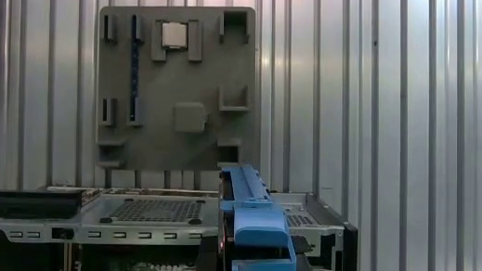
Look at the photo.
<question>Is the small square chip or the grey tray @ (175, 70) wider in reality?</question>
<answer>The grey tray.</answer>
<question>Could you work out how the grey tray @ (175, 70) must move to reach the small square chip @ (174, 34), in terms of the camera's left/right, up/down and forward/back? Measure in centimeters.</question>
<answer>0.1 centimetres to the left / 4.6 centimetres up / 0.8 centimetres back.</answer>
